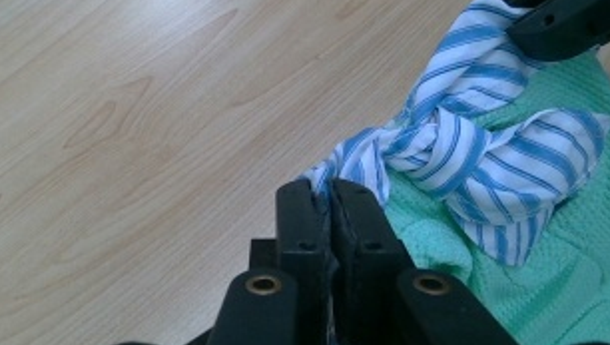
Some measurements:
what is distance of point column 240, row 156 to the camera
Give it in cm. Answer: 22 centimeters
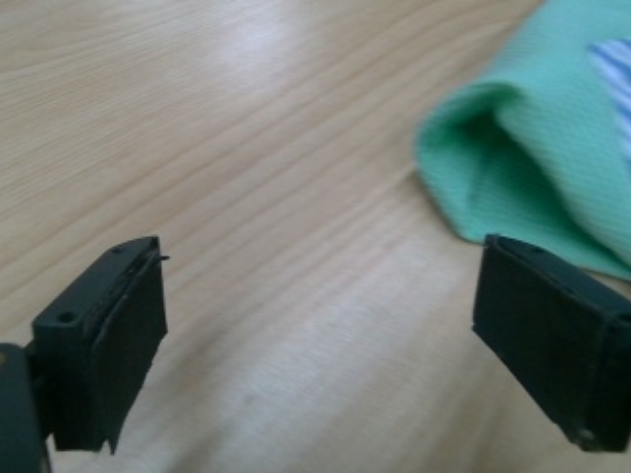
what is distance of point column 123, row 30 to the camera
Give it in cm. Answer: 19 centimeters
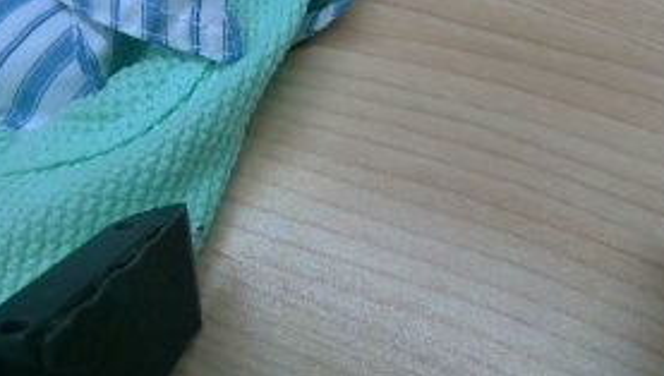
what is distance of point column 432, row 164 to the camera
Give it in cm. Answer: 11 centimeters
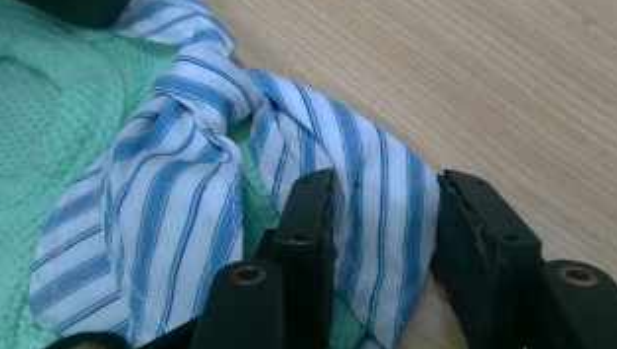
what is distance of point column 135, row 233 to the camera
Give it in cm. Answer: 8 centimeters
